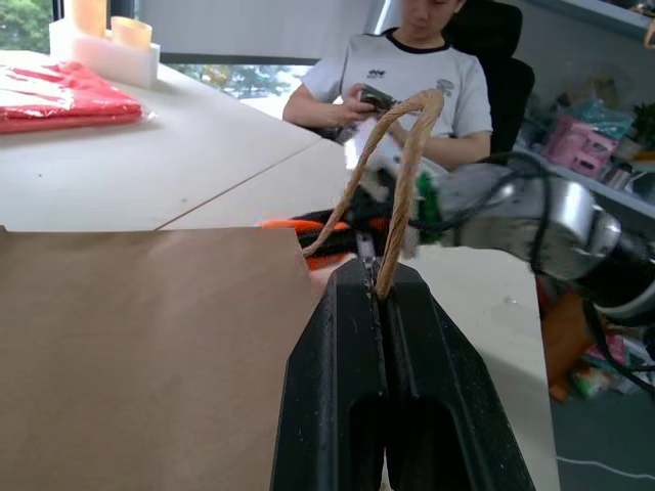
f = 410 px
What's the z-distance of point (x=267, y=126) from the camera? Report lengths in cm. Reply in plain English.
Point (x=267, y=126) appears at a camera distance of 71.4 cm.
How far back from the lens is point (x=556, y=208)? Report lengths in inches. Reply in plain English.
The distance between the lens and point (x=556, y=208) is 11.1 in.
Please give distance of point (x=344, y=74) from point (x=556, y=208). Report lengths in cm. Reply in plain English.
The estimated distance from point (x=556, y=208) to point (x=344, y=74) is 88.9 cm.
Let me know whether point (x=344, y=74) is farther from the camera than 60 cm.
yes
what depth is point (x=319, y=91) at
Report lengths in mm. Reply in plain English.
Along the camera's viewing axis, point (x=319, y=91) is 1067 mm out.
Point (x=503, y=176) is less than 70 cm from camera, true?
yes
